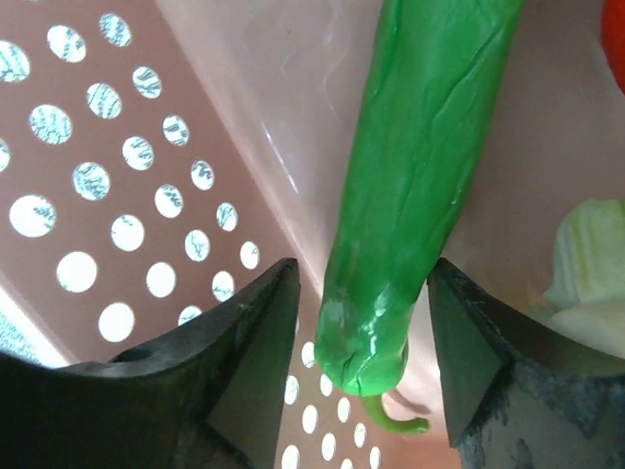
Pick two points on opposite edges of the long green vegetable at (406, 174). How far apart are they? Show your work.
Physical size: about 2.9 cm
Endpoints: (351, 161), (467, 188)
Size in the image = sqrt((467 - 351)^2 + (188 - 161)^2) = 119 px
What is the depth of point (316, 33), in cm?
13.4
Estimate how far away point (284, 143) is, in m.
0.156
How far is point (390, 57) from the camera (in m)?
0.105
